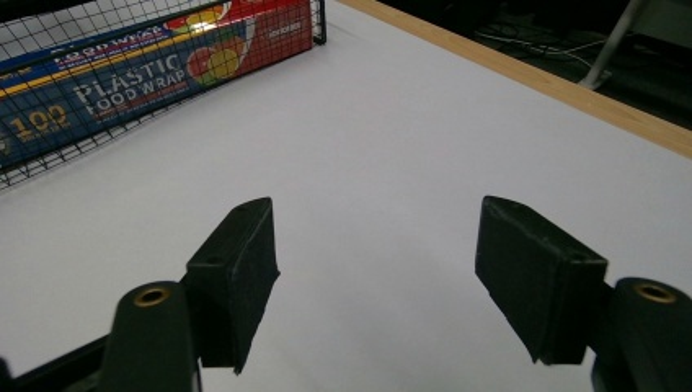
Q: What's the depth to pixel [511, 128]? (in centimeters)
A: It's roughly 31.5 cm from the lens.
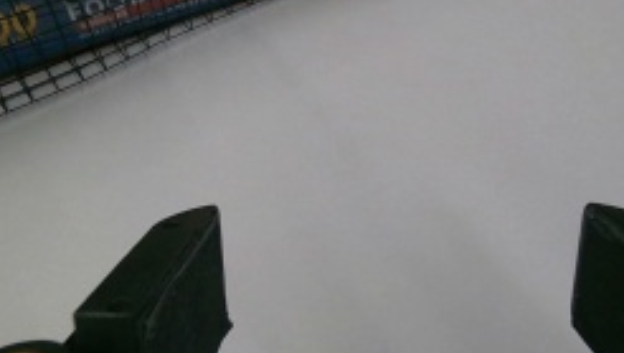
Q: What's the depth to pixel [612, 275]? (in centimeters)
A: It's roughly 8.3 cm from the lens.
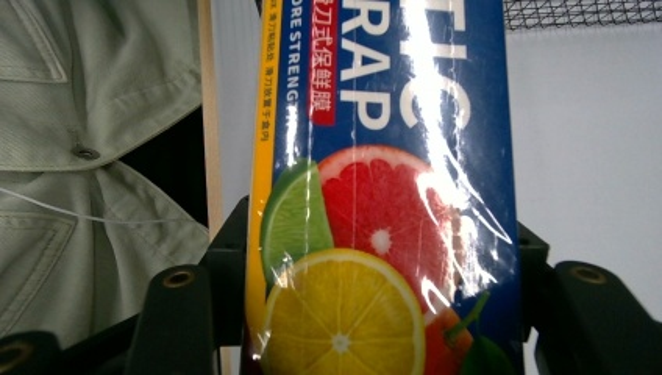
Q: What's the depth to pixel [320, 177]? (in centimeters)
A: It's roughly 7.3 cm from the lens.
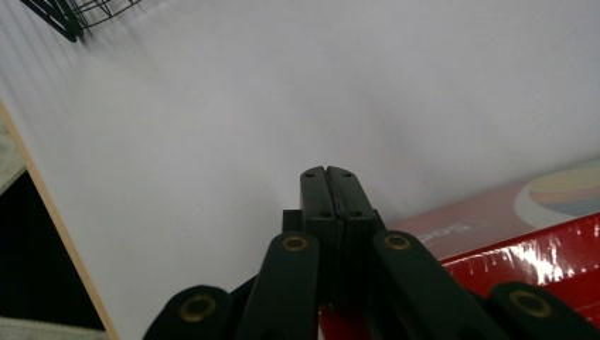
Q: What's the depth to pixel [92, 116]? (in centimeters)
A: It's roughly 15.5 cm from the lens.
